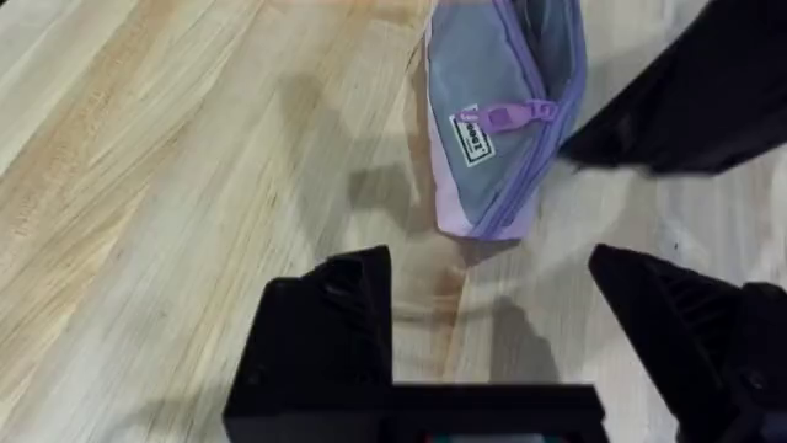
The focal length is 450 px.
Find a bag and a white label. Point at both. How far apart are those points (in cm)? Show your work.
Bag: at (507, 59), depth: about 28.3 cm
White label: at (476, 147), depth: about 29.5 cm
Gap across the image: about 5.6 cm
Depth gap = 29.5 - 28.3 = 1.2 cm
Total distance = sqrt(gap across the image^2 + depth gap^2) = sqrt(5.6^2 + 1.2^2) = 5.7 cm
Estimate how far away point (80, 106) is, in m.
0.33
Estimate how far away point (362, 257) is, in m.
0.16
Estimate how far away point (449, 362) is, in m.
0.29
